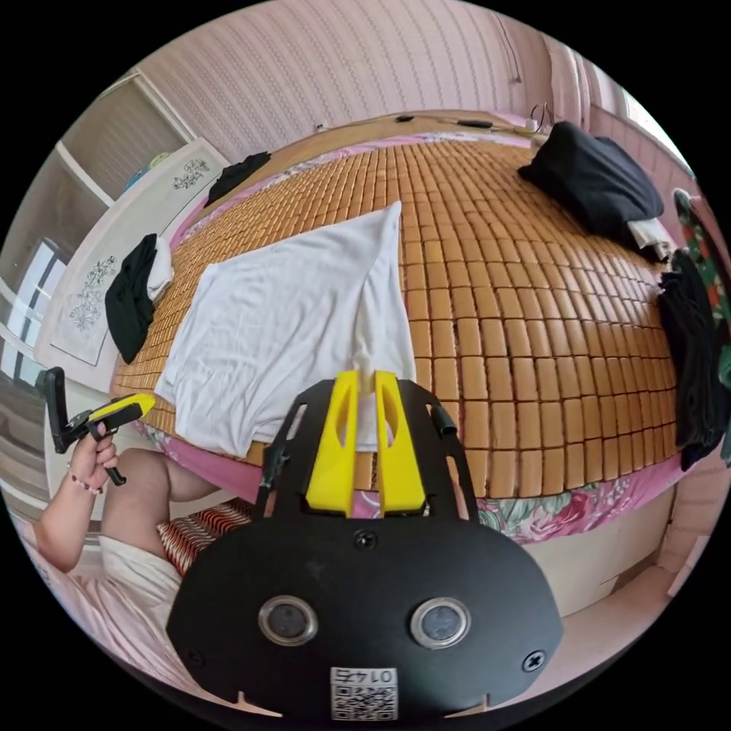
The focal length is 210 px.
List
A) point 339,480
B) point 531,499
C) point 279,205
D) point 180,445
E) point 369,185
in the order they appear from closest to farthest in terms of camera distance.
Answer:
point 339,480 < point 531,499 < point 180,445 < point 369,185 < point 279,205

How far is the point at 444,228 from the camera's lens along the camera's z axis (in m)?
0.243

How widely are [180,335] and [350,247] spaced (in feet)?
1.291

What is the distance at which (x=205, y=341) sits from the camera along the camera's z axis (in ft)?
1.008

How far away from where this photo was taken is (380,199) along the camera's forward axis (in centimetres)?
30.9

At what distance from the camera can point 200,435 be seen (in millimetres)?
242

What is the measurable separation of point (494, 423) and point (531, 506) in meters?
0.085

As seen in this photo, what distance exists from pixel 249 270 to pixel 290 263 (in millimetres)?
105

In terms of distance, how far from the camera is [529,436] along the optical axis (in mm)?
145

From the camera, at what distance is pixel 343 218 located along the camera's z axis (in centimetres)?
32.1

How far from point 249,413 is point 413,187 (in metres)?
0.458

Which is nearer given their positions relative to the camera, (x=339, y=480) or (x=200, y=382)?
(x=339, y=480)

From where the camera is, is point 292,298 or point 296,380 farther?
point 292,298

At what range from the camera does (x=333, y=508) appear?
0.184 ft

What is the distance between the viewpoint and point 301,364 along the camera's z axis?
0.748ft

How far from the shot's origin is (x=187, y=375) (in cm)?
29.6

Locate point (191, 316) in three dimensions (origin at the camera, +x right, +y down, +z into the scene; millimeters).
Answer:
(-369, -121, 351)

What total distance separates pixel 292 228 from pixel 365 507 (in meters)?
0.483

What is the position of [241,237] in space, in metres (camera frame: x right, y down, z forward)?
(-0.324, -0.353, 0.432)

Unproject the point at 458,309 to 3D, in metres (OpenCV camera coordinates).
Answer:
(0.093, -0.065, 0.199)

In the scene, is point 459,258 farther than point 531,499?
Yes

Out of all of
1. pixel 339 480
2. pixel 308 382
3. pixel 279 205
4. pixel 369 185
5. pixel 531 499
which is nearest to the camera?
pixel 339 480

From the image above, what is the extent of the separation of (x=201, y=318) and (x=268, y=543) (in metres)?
0.444
